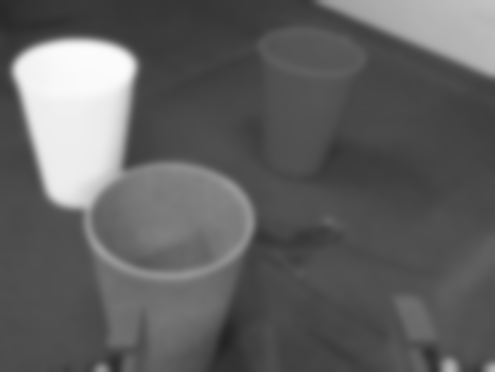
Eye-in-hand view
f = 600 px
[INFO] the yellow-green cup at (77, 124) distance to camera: 0.305 metres
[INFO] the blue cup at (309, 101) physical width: 0.054 metres
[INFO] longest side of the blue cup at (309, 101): 0.096 metres
